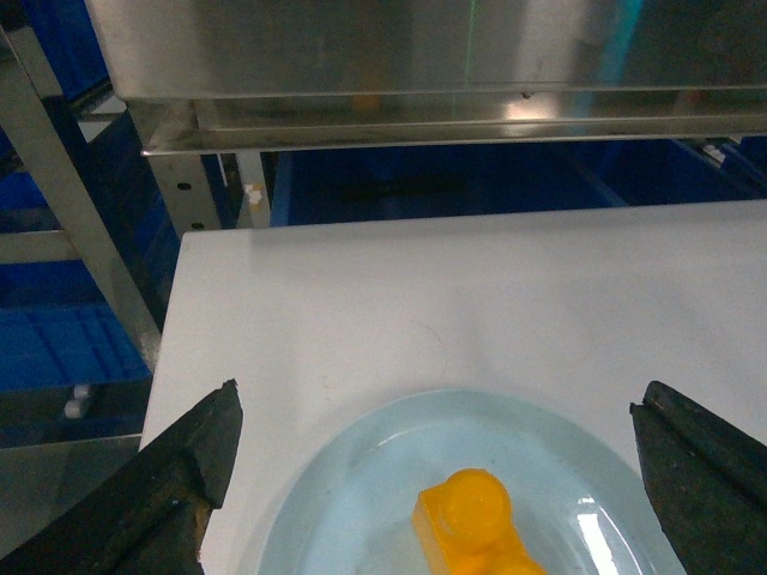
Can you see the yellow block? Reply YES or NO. YES
